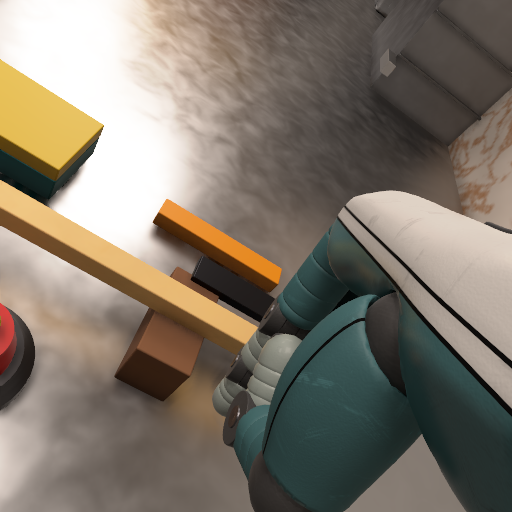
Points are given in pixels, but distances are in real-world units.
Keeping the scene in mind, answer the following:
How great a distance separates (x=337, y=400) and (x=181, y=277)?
443mm

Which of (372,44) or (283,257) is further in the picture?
(372,44)

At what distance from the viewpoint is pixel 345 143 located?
1.154 m

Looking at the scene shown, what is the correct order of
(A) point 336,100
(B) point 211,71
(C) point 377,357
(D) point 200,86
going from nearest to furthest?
(C) point 377,357
(D) point 200,86
(B) point 211,71
(A) point 336,100

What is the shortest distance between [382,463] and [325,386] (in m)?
0.020

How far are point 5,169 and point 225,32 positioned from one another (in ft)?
2.607

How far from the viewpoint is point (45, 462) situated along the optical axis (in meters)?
0.405

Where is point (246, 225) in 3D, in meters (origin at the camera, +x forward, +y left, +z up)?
(0.751, 0.016, 0.050)

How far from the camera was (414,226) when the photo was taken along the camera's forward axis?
9.8 centimetres

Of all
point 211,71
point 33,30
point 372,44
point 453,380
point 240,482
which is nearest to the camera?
point 453,380

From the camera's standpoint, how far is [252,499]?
106 millimetres

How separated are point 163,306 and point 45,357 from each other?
0.127 m

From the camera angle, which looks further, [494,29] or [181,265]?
[494,29]

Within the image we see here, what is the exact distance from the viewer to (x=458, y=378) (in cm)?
6.4

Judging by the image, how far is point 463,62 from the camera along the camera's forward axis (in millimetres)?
1422

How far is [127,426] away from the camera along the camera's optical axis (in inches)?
18.16

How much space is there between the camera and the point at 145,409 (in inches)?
18.95

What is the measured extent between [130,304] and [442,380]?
51.2 centimetres

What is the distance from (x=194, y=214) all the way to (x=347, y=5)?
1779 millimetres

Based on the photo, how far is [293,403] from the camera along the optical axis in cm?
9.4

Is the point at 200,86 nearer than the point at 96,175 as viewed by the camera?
No

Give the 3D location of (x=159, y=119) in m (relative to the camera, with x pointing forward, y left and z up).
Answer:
(0.794, 0.167, 0.236)

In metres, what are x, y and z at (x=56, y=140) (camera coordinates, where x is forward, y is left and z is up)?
(0.560, 0.243, 0.141)
